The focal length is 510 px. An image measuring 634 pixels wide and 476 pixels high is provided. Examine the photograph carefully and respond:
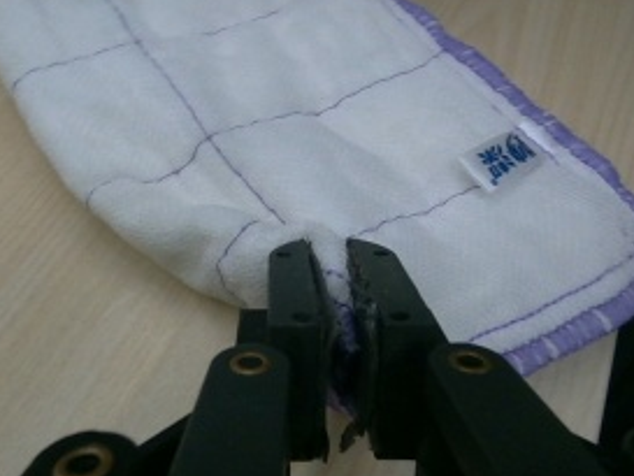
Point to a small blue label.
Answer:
(505, 156)

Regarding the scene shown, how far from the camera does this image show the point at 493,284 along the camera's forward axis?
0.121 m

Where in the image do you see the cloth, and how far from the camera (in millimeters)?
(296, 117), 158 millimeters

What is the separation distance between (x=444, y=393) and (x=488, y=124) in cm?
11.7

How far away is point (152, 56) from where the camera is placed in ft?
0.534

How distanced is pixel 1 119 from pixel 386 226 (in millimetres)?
123

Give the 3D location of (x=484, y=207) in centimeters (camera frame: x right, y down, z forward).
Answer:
(4.4, -0.8, 13.7)

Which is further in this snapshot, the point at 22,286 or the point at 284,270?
the point at 22,286

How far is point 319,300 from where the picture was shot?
0.085m

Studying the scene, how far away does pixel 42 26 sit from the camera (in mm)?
163

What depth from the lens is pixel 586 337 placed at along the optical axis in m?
0.113

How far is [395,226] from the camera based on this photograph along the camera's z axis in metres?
0.128

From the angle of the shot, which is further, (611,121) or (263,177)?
(611,121)

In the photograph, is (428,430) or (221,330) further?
(221,330)

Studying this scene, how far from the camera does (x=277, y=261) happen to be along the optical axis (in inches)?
3.77

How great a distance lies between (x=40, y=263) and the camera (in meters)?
0.128

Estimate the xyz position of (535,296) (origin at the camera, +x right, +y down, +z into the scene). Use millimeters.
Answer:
(50, 14, 120)

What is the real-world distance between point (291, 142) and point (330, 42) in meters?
0.050

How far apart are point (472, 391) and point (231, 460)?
32 millimetres
